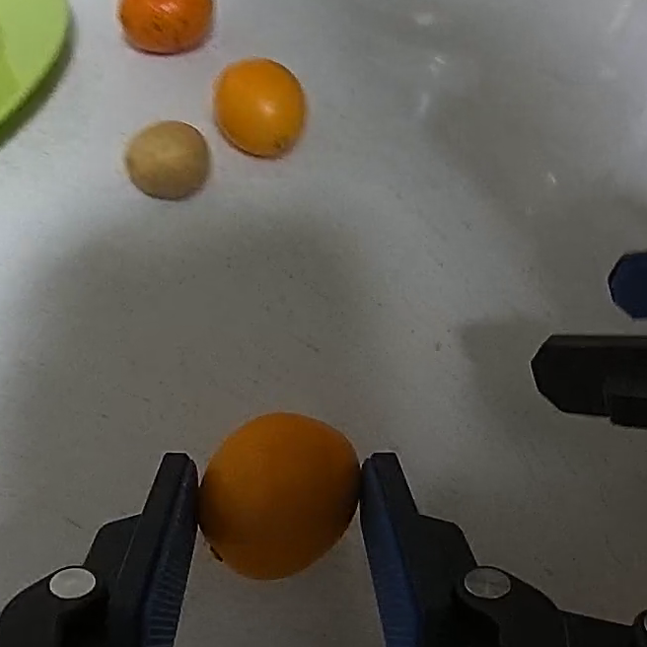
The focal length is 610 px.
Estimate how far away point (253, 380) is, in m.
0.17
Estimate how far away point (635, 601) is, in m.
0.14
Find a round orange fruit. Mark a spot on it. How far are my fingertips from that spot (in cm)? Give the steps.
Where the fingertips would meet: at (277, 475), depth ≈ 13.1 cm
Round orange fruit: at (278, 496), depth ≈ 10.9 cm
Ahead = object depth - fingertip depth = 10.9 - 13.1 = -2.2 cm
Right of the fingertips ≈ 0.0 cm
Down from the fingertips ≈ -0.2 cm
Straight-line distance = √(ahead² + right² + down²) = √((-2.2)² + 0.0² + (-0.2)²) = 2.2 cm
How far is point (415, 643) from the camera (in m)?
0.07
